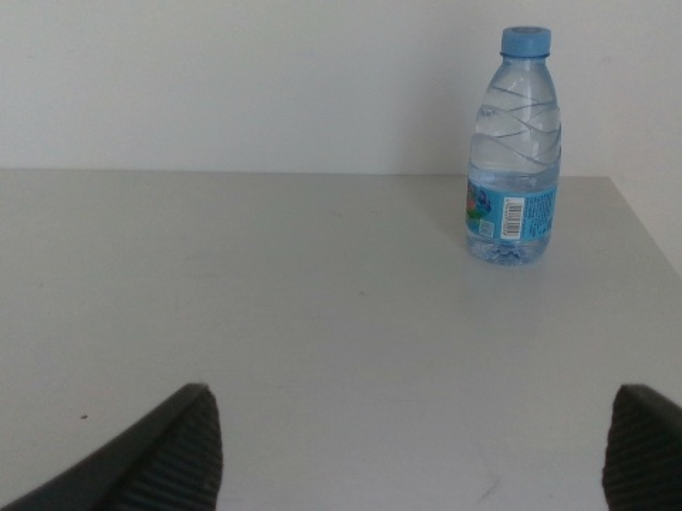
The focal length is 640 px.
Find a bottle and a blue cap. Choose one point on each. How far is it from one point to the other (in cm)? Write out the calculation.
Bottle: pixel (515, 155), depth ≈ 44.3 cm
Blue cap: pixel (527, 40), depth ≈ 41.6 cm
Offset across the image ≈ 7.0 cm
Depth offset = 44.3 - 41.6 = 2.7 cm
Straight-line distance = √(offset across the image² + depth offset²) = √(7.0² + 2.7²) = 7.5 cm
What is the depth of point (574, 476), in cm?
31.2
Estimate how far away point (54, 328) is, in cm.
41.2
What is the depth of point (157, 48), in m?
0.589
